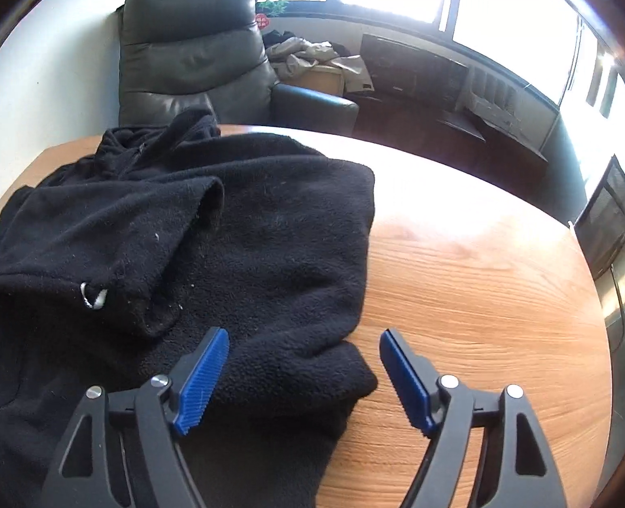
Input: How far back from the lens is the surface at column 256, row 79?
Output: About 29.5 in
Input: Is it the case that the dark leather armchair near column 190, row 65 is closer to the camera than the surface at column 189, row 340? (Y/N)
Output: N
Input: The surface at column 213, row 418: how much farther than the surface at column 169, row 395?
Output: About 2.4 in
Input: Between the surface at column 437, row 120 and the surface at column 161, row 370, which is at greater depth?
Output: The surface at column 437, row 120
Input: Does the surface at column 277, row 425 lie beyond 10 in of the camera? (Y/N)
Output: N
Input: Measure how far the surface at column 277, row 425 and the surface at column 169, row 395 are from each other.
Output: About 3.5 in
